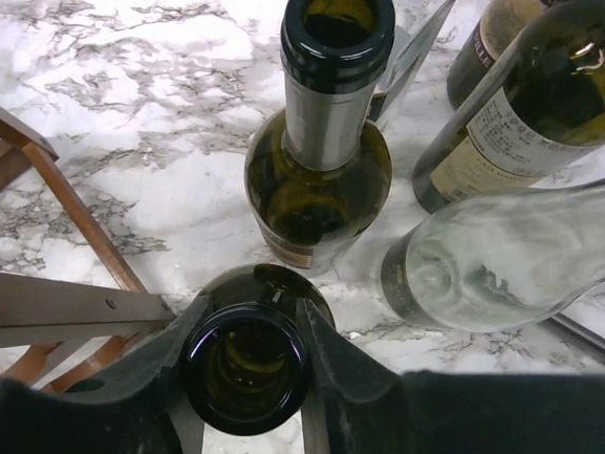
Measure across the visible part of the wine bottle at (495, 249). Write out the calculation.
Real span ≈ 7.1 cm
Edges: (486, 192), (509, 327)
Span in the image = sqrt((509 - 486)^2 + (327 - 192)^2) = 137 px
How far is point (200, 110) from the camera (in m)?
0.41
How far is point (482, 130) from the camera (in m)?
0.24
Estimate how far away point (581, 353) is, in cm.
35.6
